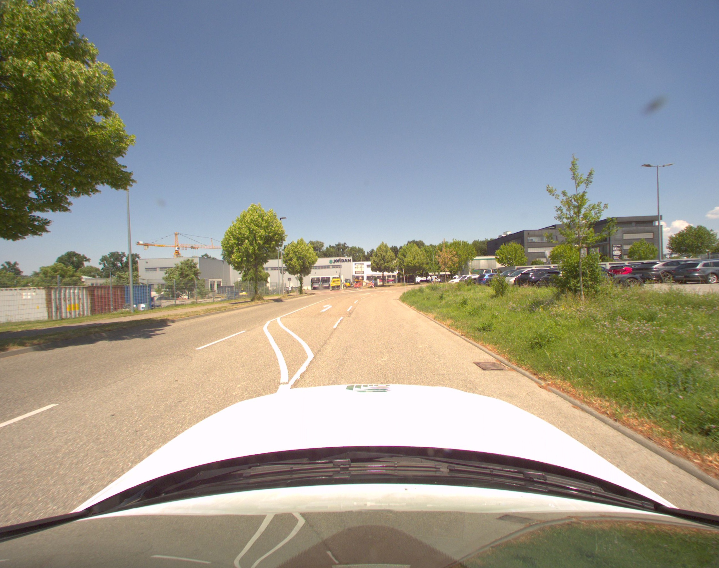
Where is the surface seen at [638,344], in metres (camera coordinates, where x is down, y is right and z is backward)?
(1.10, 4.90, -4.82)

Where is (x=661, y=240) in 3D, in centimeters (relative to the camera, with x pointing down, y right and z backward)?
(-366, 2627, -2375)

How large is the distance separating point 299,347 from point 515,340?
16.2ft

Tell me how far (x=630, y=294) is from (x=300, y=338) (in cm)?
947

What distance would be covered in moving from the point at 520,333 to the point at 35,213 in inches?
508

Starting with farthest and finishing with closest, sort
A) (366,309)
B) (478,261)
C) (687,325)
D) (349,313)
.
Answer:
(478,261), (366,309), (349,313), (687,325)

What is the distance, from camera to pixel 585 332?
6.01 metres

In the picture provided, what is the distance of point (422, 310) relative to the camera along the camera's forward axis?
1384 centimetres

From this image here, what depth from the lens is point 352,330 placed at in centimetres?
878

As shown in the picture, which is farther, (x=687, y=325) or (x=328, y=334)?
(x=328, y=334)

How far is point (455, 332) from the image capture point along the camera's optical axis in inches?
315

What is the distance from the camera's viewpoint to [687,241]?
60065 millimetres

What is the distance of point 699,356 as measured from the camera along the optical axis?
4160mm

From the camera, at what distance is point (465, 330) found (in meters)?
7.85

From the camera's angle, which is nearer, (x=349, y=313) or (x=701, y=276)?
(x=349, y=313)

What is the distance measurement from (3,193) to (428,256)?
71.7 metres

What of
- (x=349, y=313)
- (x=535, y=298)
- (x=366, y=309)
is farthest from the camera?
(x=366, y=309)

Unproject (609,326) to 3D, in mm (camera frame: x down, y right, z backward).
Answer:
(987, 5565, -6106)

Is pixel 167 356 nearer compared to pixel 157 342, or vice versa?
pixel 167 356

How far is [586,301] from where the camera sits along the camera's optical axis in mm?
8641

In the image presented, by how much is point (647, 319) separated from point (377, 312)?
391 inches

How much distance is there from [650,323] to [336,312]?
11.3 m

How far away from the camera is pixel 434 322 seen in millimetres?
10266
